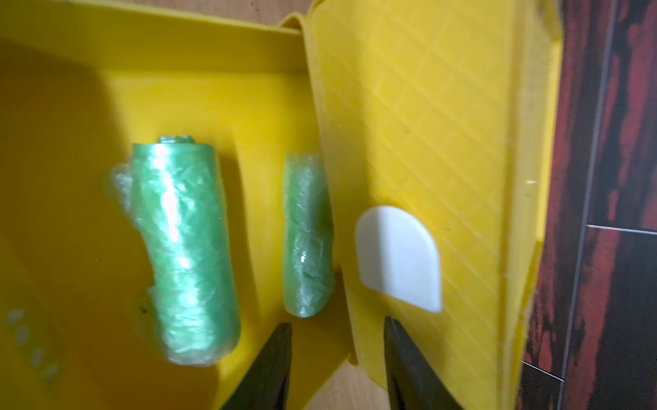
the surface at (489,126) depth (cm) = 7
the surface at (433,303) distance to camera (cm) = 9
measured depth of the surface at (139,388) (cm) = 13
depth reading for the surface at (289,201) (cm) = 16
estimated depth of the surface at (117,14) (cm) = 7
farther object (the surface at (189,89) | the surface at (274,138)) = surface at (274,138)
